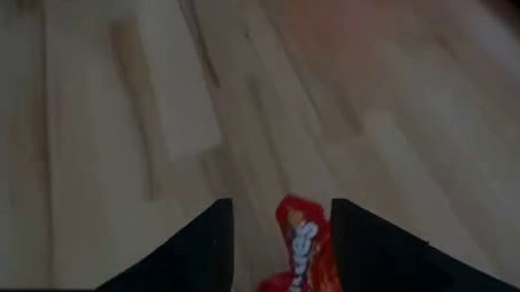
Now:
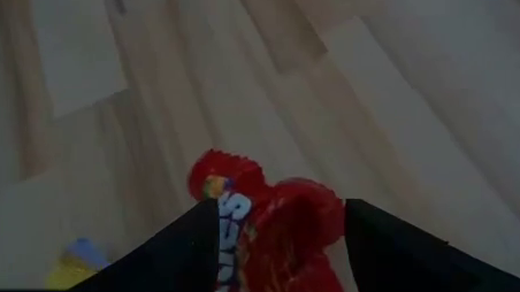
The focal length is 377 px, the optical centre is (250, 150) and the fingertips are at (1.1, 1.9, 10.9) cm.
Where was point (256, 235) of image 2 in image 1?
[320, 249]
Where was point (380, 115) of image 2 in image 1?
[400, 178]
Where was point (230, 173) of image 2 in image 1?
[305, 208]
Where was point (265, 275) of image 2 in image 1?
[320, 274]
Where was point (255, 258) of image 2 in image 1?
[316, 263]
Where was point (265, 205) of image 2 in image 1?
[325, 231]
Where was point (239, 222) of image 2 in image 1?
[311, 240]
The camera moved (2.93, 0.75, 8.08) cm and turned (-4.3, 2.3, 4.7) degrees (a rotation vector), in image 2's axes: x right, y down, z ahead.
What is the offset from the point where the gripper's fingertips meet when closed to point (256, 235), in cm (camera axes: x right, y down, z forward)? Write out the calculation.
In image 1: (320, 249)
Lens distortion: small
Corrected for the turn = (320, 249) rotated by (4.3, -2.3, -4.7) degrees = (310, 213)
Parallax in x = 310 - 256 = 54 px
Pixels from centre = 310 - 250 = 60 px
Depth = (focal length * move right - pixels from centre * move ahead) / parallax = (377 * 2.93 - 60 * 8.08) / 54 = (1104.61 - 484.8) / 54 = 619.81 / 54 = 11.5 cm
Right of the camera = (x - centre x) * depth / focal length = (256 - 250) * 11.5 / 377 = 0.2 cm
Down from the camera = (y - centre y) * depth / focal length = (235 - 150) * 11.5 / 377 = 2.6 cm
From the fingertips = (right, down, depth) - fingertips = (0.2, 2.6, 11.5) - (1.1, 1.9, 10.9) = (-0.9, 0.7, 0.6) cm
Is that point where the fingertips would close? yes
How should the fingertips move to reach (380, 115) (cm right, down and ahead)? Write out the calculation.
In image 1: (400, 178)
Lens distortion: small
Corrected for the turn = (400, 178) rotated by (4.3, -2.3, -4.7) degrees = (383, 138)
Parallax in y = 138 - 115 = 23 px
Pixels from centre = 138 - 150 = -12 px
Depth = (focal length * move down - pixels from centre * move ahead) / parallax = (377 * 0.75 - (-12) * 8.08) / 23 = (282.75 - (-96.96)) / 23 = 379.71 / 23 = 16.5 cm
Right of the camera = (x - centre x) * depth / focal length = (380 - 250) * 16.5 / 377 = 5.7 cm
Down from the camera = (y - centre y) * depth / focal length = (115 - 150) * 16.5 / 377 = -1.5 cm
From the fingertips = (right, down, depth) - fingertips = (5.7, -1.5, 16.5) - (1.1, 1.9, 10.9) = (4.6, -3.4, 5.6) cm
Is that point where the fingertips would close? no
